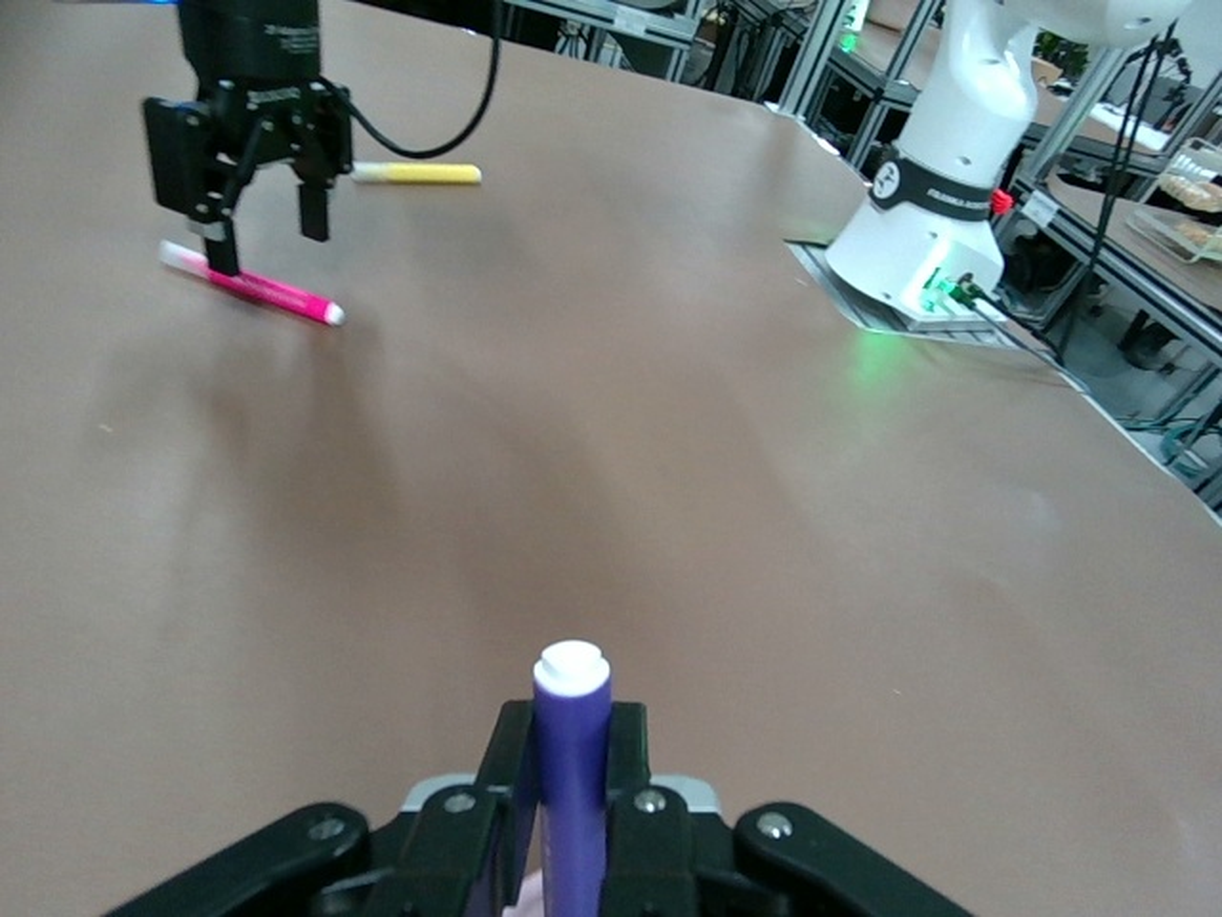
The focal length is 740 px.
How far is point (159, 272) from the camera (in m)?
0.533
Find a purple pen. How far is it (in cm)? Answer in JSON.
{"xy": [569, 669], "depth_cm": 14.6}
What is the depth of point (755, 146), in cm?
120.8
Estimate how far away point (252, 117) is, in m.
0.440
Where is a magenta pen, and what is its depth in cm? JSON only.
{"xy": [264, 291], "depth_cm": 52.4}
